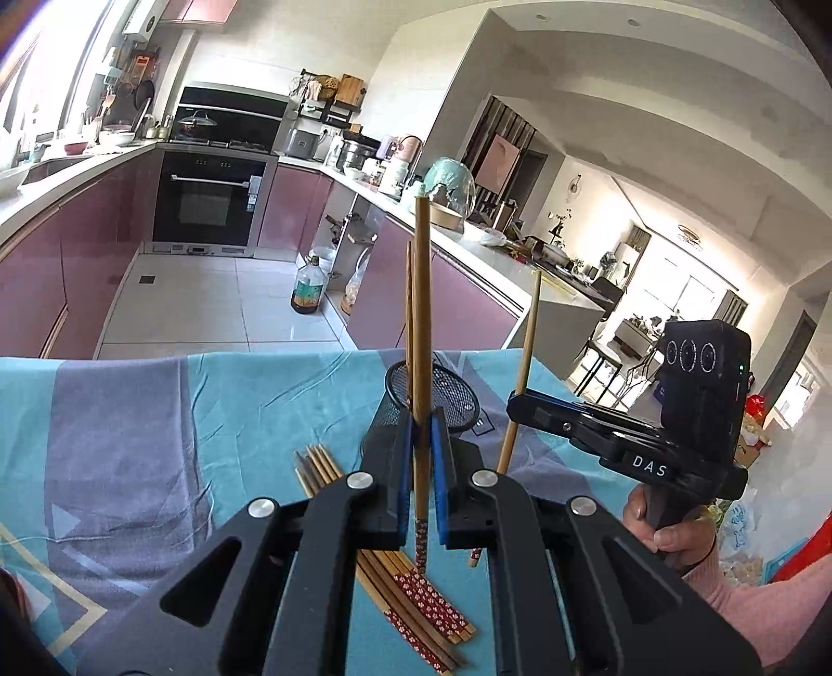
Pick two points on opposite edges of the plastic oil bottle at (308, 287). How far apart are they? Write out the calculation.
Physical size ≈ 34.7 cm
Endpoints: (301, 314), (317, 256)
Apparent size = √((317 - 301)² + (314 - 256)²) = 60 px
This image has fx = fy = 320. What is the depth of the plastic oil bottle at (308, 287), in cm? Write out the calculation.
Depth = focal length × physical size / apparent size = 320 × 34.7 / 60 = 185.1 cm
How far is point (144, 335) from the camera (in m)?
1.10
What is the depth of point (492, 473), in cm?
7.9
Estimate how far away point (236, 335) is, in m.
1.42
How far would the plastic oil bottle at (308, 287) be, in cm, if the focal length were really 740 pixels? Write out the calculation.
Depth = focal length × physical size / apparent size = 740 × 34.7 / 60 = 428.0 cm
